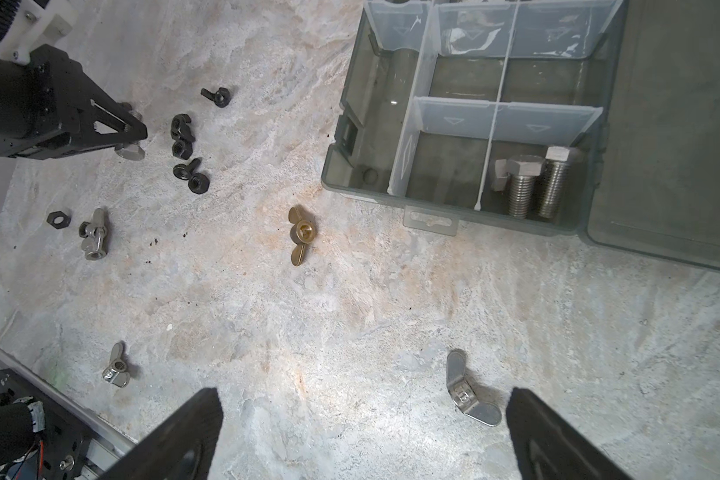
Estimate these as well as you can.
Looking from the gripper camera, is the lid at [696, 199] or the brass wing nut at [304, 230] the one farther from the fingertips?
the lid
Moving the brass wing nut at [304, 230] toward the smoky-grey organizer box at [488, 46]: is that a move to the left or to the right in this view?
right
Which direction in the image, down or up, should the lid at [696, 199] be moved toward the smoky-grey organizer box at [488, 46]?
up
